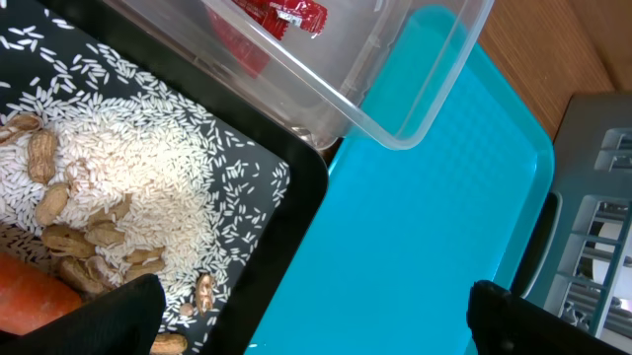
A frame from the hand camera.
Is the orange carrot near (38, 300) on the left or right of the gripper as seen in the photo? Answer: left
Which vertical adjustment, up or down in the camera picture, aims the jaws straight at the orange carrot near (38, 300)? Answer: down
